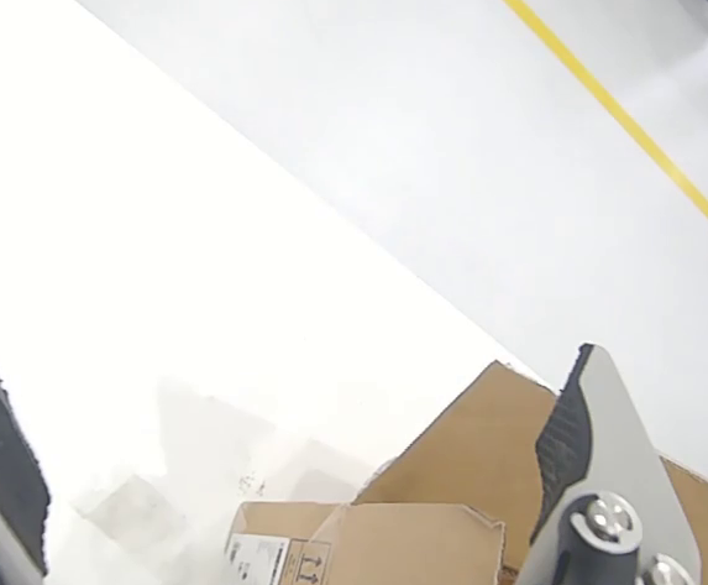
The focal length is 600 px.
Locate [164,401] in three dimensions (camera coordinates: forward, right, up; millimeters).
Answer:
(452, -149, -86)

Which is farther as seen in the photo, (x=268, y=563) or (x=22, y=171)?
(x=22, y=171)

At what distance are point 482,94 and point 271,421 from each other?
1635 millimetres

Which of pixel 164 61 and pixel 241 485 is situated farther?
pixel 164 61

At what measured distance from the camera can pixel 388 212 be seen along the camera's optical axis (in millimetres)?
1539

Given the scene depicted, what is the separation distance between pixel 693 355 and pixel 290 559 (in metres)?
2.209

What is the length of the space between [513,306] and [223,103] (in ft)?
3.131

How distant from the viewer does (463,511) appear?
0.839ft

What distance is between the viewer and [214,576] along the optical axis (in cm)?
43.3

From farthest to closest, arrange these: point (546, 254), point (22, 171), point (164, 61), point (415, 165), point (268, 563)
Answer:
point (546, 254) → point (415, 165) → point (164, 61) → point (22, 171) → point (268, 563)

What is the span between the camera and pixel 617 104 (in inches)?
92.50

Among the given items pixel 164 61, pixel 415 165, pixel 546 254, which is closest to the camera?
pixel 164 61

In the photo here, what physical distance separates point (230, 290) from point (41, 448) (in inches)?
7.96

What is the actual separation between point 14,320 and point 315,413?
263 mm

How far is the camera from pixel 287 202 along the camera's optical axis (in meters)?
0.575

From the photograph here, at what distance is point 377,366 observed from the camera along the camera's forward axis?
0.582m

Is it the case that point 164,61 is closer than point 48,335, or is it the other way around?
point 48,335

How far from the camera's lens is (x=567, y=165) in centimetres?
205.3

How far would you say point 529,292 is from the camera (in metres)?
1.768

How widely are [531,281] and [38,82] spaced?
1.540 meters

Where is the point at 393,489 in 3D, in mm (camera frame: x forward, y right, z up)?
(337, 23, -112)

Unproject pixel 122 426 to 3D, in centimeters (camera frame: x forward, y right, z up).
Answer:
(42.7, -17.5, -10.1)

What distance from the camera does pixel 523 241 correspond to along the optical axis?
1816mm
